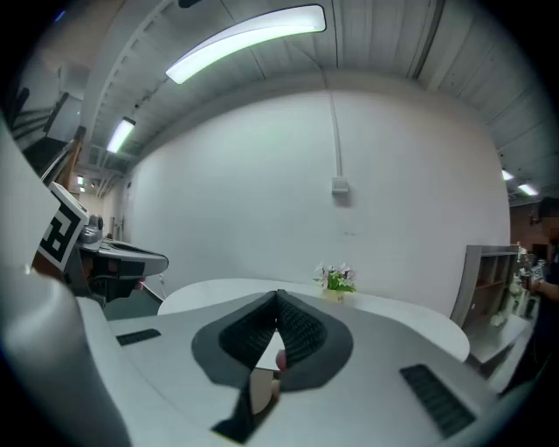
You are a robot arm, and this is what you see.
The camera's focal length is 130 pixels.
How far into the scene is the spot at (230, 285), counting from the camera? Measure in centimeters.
It's roughly 64.2 cm from the lens.

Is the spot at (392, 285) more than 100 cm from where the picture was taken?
nope

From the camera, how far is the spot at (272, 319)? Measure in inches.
Close to 3.8 in.

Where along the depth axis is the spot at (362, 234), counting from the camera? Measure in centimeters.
Looks like 64.5 cm.

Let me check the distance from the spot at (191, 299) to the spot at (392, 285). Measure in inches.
Around 40.0 in, point to point.

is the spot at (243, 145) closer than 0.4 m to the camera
nope

